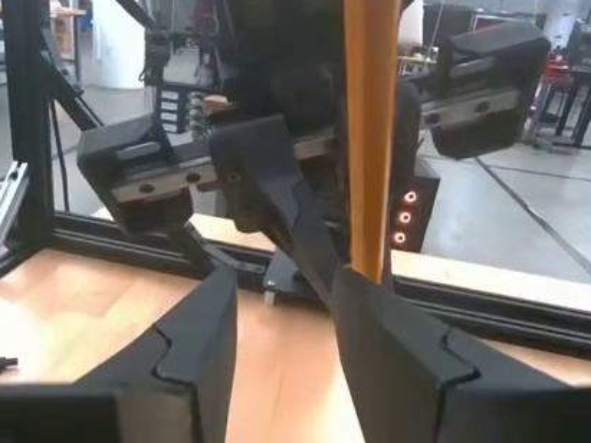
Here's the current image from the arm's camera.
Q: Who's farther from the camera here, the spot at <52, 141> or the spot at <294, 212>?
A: the spot at <52, 141>
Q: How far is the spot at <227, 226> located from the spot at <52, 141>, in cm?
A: 26.0cm
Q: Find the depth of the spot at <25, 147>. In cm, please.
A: 50.7cm
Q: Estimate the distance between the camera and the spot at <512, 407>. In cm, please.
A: 5.1cm
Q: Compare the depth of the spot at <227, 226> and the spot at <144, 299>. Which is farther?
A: the spot at <227, 226>
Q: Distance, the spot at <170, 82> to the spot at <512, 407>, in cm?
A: 186.7cm
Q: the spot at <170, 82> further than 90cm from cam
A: yes
